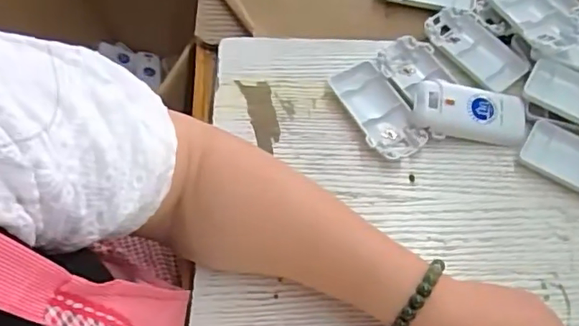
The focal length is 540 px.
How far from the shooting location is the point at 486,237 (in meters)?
0.404

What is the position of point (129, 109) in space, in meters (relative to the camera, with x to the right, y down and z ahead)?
(-0.088, -0.029, 0.306)

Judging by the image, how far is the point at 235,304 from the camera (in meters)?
0.392

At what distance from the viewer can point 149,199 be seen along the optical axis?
0.310m

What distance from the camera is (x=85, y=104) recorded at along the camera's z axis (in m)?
0.282

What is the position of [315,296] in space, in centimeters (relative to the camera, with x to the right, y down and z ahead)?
(1.9, 9.9, 39.2)

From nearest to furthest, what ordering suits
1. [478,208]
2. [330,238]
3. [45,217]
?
1. [45,217]
2. [330,238]
3. [478,208]

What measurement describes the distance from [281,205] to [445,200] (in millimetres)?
143

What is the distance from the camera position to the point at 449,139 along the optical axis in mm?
439

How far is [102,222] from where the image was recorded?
294 mm

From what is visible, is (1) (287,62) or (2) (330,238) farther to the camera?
(1) (287,62)

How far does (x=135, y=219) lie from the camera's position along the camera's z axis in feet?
1.025

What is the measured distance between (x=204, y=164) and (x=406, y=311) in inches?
6.45

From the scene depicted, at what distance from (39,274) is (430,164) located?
0.302 meters

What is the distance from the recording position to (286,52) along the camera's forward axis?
492 millimetres

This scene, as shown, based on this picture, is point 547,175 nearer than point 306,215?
No

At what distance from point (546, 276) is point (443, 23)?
242 millimetres

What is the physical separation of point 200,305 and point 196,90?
0.193 m

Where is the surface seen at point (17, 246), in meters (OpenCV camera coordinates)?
(-0.111, 0.034, 0.227)

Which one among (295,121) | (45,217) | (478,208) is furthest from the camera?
(295,121)

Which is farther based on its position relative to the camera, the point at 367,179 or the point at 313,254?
the point at 367,179

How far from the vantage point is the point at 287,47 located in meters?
0.495

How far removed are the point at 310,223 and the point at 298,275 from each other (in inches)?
1.49
